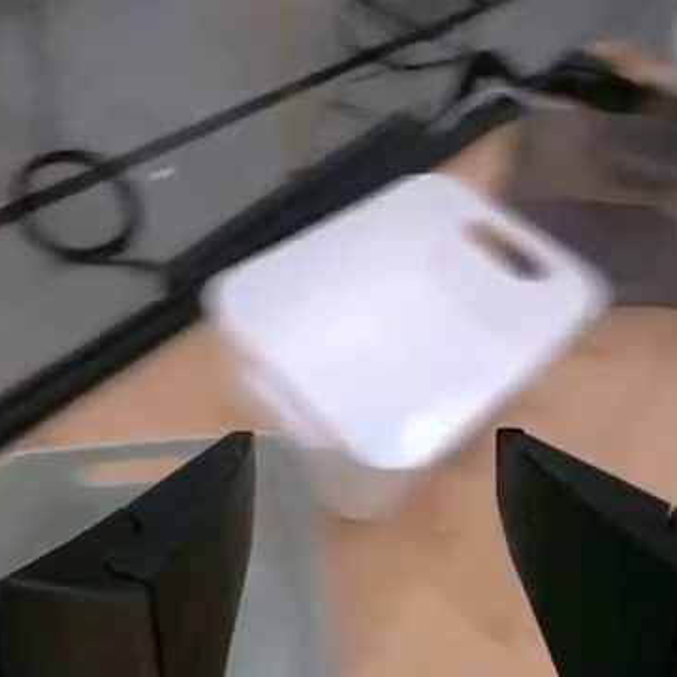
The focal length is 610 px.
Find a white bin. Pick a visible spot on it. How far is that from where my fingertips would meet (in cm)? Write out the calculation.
Where the fingertips would meet: pixel (371, 451), depth ≈ 11.0 cm
White bin: pixel (392, 320), depth ≈ 41.4 cm
Forward = object depth - fingertip depth = 41.4 - 11.0 = 30.4 cm
Right of the fingertips ≈ 4.2 cm
Down from the fingertips ≈ -3.5 cm
Distance = √(forward² + right² + down²) = √(30.4² + 4.2² + (-3.5)²) = 30.9 cm
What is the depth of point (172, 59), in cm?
215.9
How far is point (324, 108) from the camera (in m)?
2.103
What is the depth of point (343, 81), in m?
2.229
